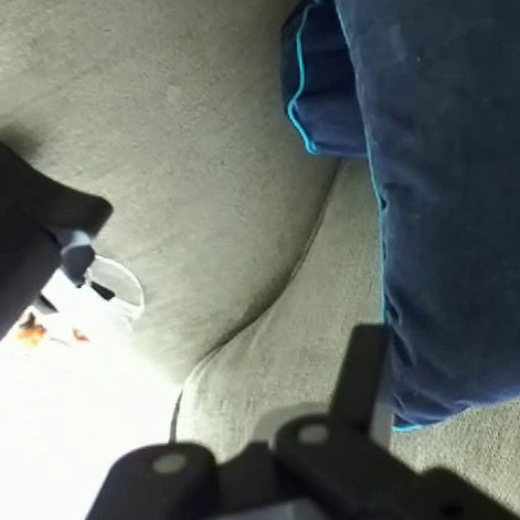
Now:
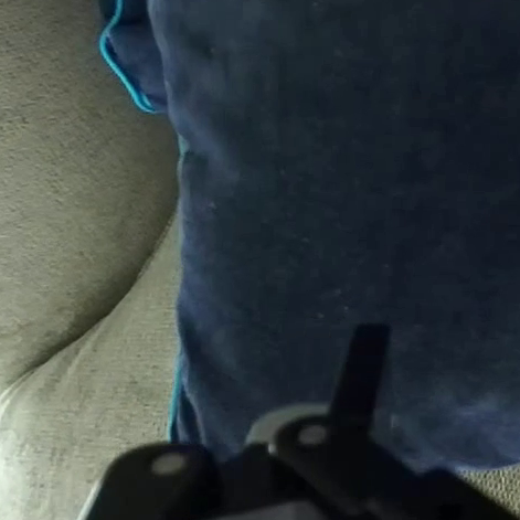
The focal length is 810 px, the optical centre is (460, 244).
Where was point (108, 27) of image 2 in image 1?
[294, 97]
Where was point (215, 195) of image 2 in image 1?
[419, 210]
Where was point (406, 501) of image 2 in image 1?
on the gripper
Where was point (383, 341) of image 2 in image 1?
on the gripper
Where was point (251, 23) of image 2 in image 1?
[442, 109]
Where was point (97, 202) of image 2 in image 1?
[267, 220]
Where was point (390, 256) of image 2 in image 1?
out of view
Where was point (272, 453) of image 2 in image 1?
on the gripper
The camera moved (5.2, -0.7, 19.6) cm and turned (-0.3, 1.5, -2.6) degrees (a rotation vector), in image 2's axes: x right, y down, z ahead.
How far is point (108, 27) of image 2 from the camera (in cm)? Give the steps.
Match in image 1: (294, 97)
Lens distortion: small
Corrected for the turn = (294, 97) rotated by (0.3, -1.5, 2.6) degrees = (279, 84)
Parallax in x = 279 − 108 = 171 px
Pixels from centre = 279 − 460 = -181 px
Depth = (focal length × move right − pixels from centre × move ahead) / parallax = (810 × 5.2 − (-181) × 19.6) / 171 = (4212 − (-3547.6)) / 171 = 7759.6 / 171 = 45.4 cm
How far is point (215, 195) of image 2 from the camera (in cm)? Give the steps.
Match in image 1: (419, 210)
Lens distortion: small
Corrected for the turn = (419, 210) rotated by (0.3, -1.5, 2.6) degrees = (399, 203)
Parallax in x = 399 − 215 = 184 px
Pixels from centre = 399 − 460 = -61 px
Depth = (focal length × move right − pixels from centre × move ahead) / parallax = (810 × 5.2 − (-61) × 19.6) / 184 = (4212 − (-1195.6)) / 184 = 5407.6 / 184 = 29.4 cm
